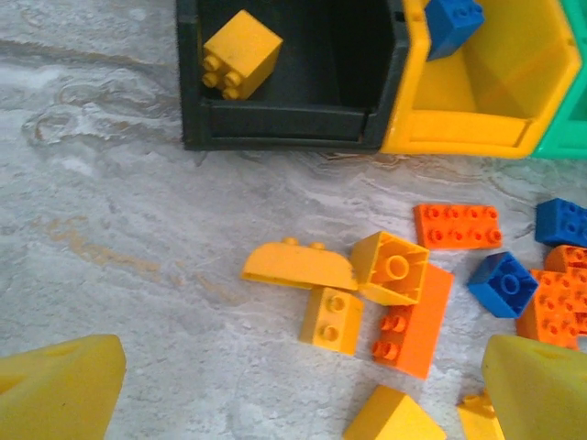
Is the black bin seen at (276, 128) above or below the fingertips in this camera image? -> above
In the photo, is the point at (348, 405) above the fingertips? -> no
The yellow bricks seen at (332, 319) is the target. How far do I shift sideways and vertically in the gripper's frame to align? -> 1.6 centimetres to the right, 6.0 centimetres down
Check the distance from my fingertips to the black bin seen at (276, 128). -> approx 14.4 centimetres
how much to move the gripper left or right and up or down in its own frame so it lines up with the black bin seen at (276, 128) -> 1.5 centimetres to the left, 3.0 centimetres up
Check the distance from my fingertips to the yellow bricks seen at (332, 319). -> approx 10.4 centimetres
